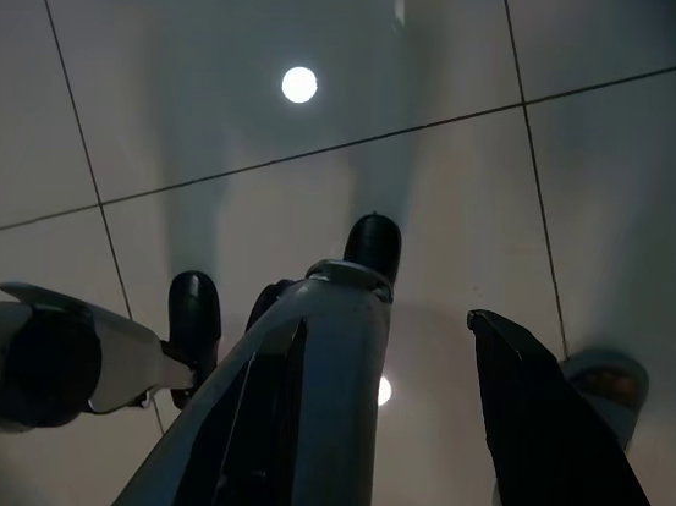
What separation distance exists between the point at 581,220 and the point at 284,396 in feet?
1.88

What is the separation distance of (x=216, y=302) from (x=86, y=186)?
23.7 centimetres

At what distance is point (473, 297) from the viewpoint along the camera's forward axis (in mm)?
603

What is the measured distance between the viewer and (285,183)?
0.62 m

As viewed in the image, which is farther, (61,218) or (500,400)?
(61,218)

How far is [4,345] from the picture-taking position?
32.1 cm

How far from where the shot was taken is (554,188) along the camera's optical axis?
1.879 feet

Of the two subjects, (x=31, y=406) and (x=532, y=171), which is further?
(x=532, y=171)

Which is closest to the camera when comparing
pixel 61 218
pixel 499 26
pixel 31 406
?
pixel 31 406

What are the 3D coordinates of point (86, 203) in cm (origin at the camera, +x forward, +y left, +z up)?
(67.7, 34.1, 6.7)

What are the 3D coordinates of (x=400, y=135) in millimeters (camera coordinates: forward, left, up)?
(594, -75, 142)

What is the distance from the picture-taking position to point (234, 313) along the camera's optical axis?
66.0cm

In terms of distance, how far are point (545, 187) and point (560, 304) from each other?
14.2 centimetres

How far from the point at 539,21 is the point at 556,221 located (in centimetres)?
22.8

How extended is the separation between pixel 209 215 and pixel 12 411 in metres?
0.36

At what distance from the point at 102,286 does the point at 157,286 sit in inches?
3.26

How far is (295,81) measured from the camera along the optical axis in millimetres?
604

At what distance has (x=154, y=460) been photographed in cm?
12.9

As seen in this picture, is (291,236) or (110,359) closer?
(110,359)

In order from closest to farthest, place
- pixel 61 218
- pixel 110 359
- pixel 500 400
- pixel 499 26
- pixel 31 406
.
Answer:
pixel 500 400 → pixel 31 406 → pixel 110 359 → pixel 499 26 → pixel 61 218

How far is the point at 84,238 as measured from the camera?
2.245ft

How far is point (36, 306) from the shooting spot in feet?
1.18

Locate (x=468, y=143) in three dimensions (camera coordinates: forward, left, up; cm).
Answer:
(58.2, -15.5, 13.0)
